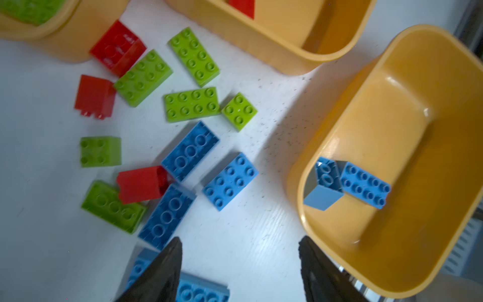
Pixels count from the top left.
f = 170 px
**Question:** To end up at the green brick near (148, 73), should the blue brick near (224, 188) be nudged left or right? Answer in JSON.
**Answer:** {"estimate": "left"}

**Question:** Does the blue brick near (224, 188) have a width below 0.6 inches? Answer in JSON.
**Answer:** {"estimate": false}

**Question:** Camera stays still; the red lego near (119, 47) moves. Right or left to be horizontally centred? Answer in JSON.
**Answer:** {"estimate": "right"}

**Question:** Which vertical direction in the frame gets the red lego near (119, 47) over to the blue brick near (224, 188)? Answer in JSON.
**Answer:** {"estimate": "down"}

